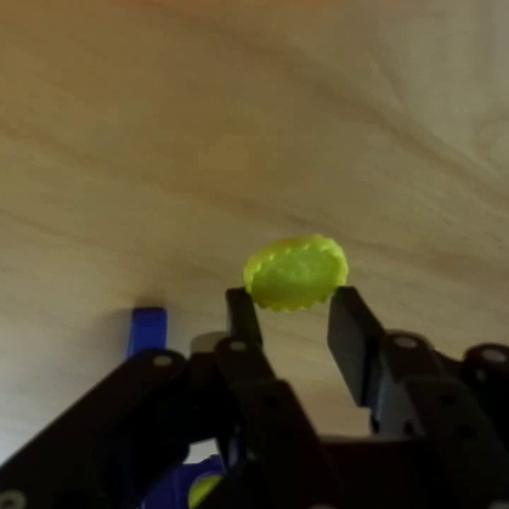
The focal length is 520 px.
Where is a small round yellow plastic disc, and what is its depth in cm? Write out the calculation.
Location: (297, 271)
Endpoints: (245, 281), (347, 266)
Span in pixels = √((347 - 245)² + (281 - 266)²) = 103 px
Actual span ≈ 3.2 cm
Distance = focal length · actual span / span in pixels = 520 · 3.2 / 103 = 16.2 cm
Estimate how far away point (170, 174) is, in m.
0.182
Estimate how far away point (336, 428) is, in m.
0.315
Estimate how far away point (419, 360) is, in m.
0.119
